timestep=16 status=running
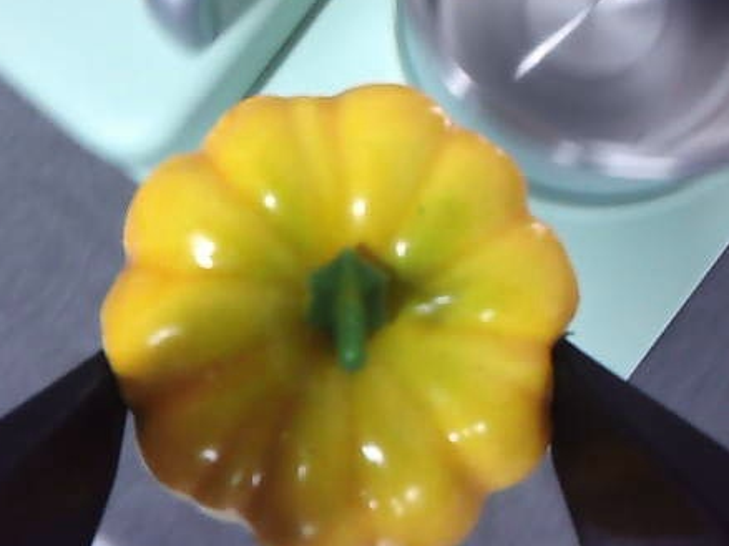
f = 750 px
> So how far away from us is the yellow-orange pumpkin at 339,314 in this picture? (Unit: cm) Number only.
9.9
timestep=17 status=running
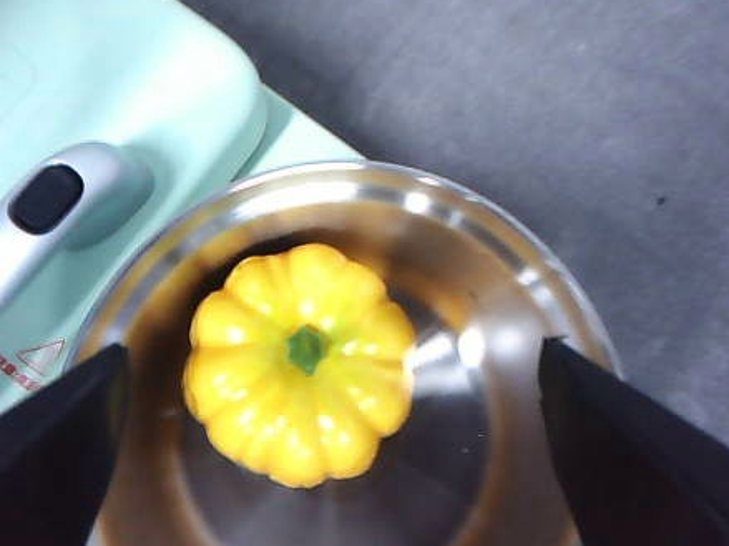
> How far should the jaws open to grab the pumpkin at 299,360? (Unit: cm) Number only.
7.3
